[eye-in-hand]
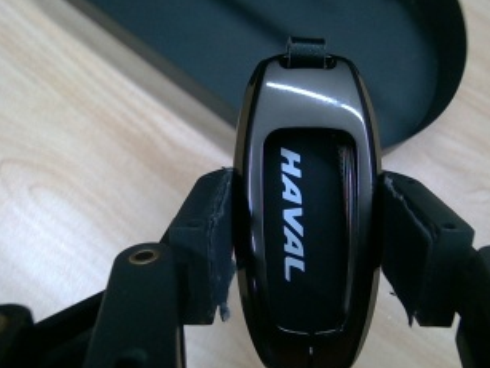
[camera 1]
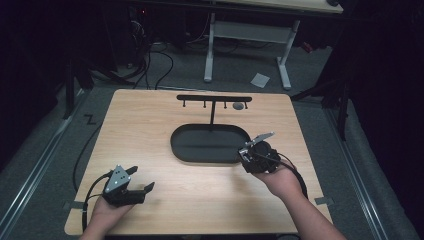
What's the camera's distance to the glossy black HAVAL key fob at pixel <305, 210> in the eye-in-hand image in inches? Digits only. 3.3
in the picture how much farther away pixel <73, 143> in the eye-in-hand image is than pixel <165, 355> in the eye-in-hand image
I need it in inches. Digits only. 6.1
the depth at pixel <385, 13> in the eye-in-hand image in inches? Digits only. 8.7
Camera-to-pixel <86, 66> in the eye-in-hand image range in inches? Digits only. 8.3
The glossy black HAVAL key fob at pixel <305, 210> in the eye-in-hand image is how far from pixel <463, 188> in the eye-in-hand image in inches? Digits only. 6.5
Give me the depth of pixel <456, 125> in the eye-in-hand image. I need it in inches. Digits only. 8.2
